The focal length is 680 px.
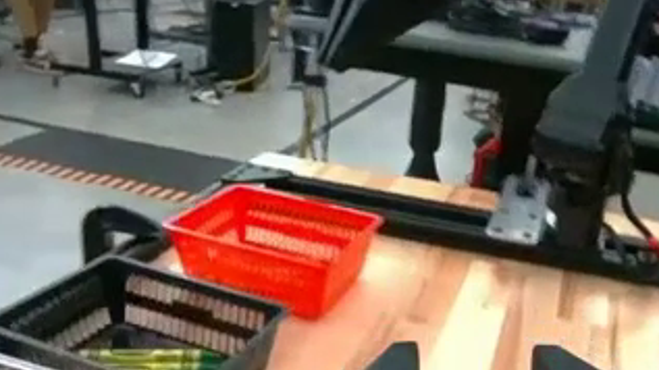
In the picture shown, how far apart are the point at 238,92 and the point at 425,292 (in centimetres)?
405.4

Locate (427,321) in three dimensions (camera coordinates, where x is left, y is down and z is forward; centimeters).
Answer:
(-8.0, 11.2, 54.1)

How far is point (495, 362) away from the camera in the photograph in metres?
0.489

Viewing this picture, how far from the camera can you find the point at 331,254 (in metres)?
0.620

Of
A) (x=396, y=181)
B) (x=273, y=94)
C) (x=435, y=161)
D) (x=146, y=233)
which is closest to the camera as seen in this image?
(x=146, y=233)

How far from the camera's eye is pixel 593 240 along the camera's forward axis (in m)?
0.635

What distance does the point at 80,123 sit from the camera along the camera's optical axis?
376.1cm

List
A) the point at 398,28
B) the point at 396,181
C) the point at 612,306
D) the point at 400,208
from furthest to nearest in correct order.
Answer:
the point at 396,181
the point at 400,208
the point at 612,306
the point at 398,28

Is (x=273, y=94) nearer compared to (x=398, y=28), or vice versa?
(x=398, y=28)

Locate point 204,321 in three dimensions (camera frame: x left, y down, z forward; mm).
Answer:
(87, 97, 485)

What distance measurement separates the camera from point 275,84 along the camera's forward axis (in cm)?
475.9

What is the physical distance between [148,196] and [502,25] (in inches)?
84.19

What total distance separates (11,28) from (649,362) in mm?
5794

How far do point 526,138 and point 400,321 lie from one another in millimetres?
519

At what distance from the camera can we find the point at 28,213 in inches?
107.03

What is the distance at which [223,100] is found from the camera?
171.60 inches

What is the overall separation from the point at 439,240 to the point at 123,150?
2957 mm

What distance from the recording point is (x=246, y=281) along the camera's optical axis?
552mm

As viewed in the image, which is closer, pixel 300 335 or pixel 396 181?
pixel 300 335

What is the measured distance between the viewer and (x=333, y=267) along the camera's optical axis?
52.5 cm

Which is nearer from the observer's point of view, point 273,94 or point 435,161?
point 435,161

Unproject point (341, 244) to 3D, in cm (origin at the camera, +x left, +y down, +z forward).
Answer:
(-1.3, 5.5, 61.6)

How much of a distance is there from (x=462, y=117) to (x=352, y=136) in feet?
1.977
